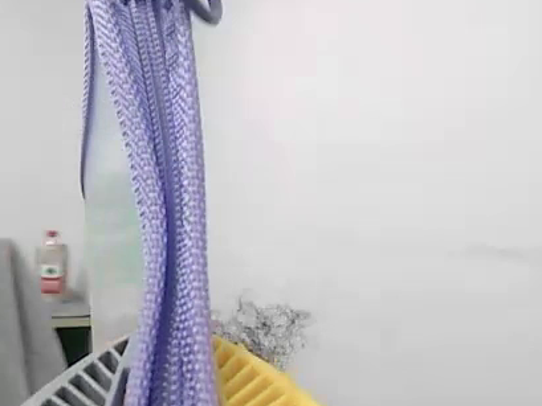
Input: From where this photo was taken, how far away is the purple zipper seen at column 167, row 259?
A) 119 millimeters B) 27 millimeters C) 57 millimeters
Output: A
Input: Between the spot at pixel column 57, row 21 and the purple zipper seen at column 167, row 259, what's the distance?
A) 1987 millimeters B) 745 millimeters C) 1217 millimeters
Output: A
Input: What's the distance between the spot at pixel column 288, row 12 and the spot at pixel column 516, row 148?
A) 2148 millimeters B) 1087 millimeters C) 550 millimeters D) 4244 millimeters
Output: C
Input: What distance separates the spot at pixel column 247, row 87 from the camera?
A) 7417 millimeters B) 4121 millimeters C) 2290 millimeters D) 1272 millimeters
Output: D
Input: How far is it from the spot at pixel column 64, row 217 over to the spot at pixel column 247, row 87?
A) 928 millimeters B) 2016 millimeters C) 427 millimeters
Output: A
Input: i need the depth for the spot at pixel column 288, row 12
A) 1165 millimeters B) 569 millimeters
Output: A
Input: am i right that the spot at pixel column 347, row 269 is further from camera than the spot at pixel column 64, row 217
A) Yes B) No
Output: B
